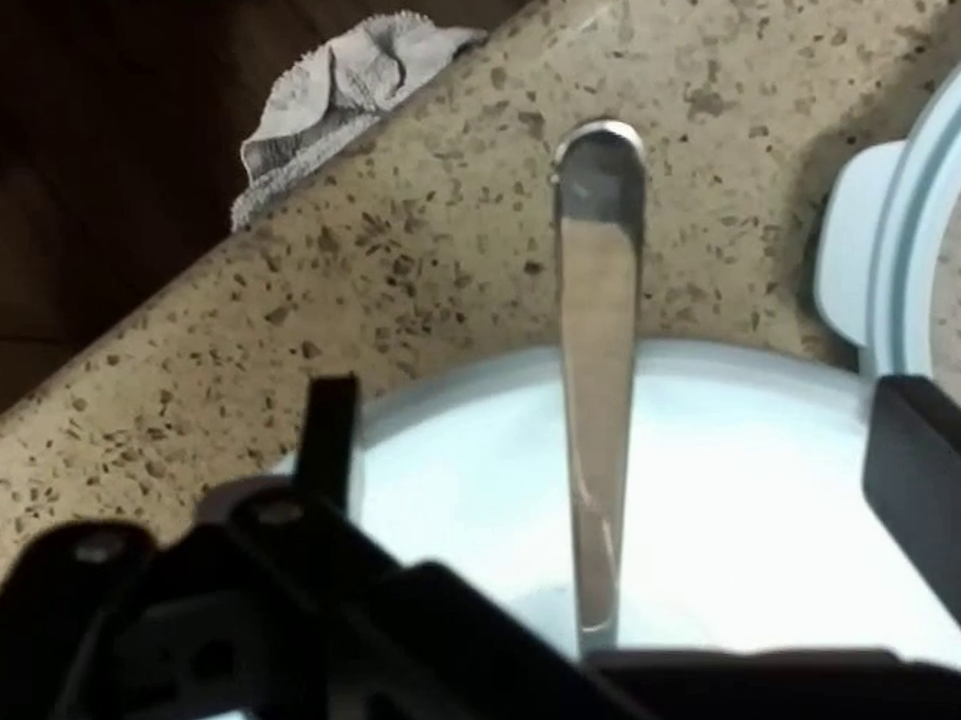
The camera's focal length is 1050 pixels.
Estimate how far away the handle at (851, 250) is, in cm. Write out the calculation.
True size ≈ 4.2 cm
Endpoints: (837, 333), (870, 147)
Apparent size = √((870 - 837)² + (333 - 147)²) = 189 px
Depth = focal length · true size / apparent size = 1050 · 4.2 / 189 = 23.3 cm
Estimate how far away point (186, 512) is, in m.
0.25
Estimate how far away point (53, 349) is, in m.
0.95
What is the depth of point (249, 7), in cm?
112.9
